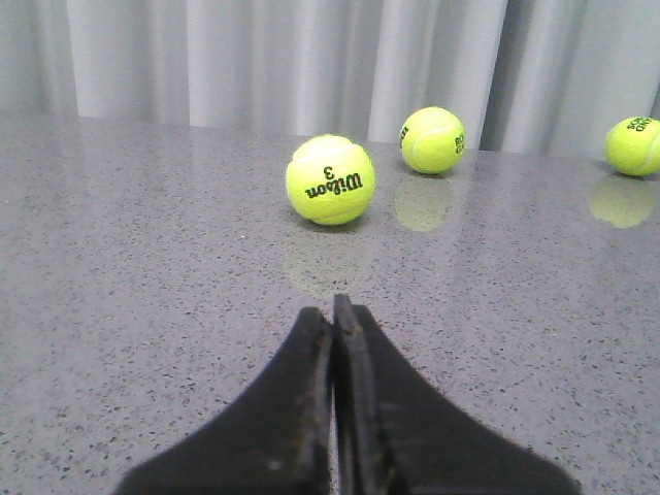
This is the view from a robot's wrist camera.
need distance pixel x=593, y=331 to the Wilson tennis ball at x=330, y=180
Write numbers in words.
Eighteen centimetres
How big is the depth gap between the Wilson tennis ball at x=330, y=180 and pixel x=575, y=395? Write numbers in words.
Twelve centimetres
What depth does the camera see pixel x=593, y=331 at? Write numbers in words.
Twenty-eight centimetres
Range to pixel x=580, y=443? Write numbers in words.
Twenty-one centimetres
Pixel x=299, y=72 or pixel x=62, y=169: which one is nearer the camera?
Pixel x=62, y=169
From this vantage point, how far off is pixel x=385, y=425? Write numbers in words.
Seven centimetres
